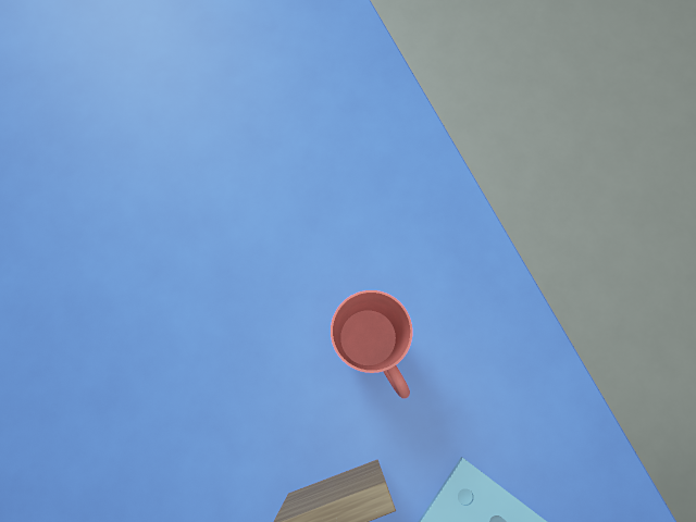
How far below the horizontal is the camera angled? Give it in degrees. 78
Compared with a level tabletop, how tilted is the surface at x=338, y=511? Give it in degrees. 0
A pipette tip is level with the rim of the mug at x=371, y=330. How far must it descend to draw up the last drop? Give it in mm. 83
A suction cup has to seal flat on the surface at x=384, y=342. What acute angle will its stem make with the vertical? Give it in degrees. 0
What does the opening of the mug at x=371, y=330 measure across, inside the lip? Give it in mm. 67
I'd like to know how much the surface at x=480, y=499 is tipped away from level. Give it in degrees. 0
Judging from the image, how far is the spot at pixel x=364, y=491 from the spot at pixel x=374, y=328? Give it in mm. 175
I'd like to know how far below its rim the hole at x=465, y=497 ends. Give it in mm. 5
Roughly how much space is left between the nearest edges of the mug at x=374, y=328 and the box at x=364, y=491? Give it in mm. 63
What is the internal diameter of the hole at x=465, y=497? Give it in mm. 15
